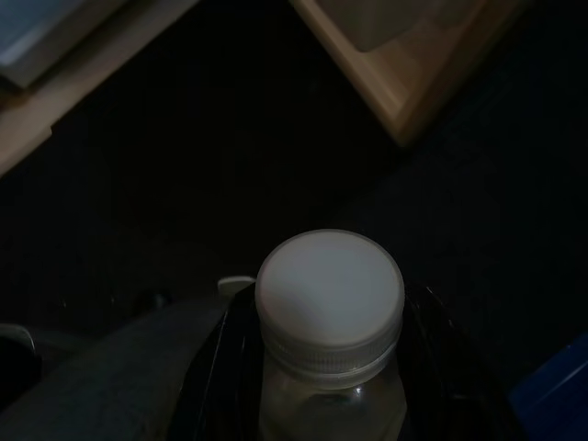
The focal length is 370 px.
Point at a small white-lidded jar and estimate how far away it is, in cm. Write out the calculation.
Location: (329, 288)
Opposite edges: (263, 336), (399, 335)
Span in pixels = √((399 - 263)² + (336 - 335)²) = 136 px
Physical span ≈ 2.9 cm
Depth = focal length · physical span / span in pixels = 370 · 2.9 / 136 = 7.9 cm
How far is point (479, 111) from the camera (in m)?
0.576
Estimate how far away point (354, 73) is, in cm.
56.0
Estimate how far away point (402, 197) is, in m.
0.569
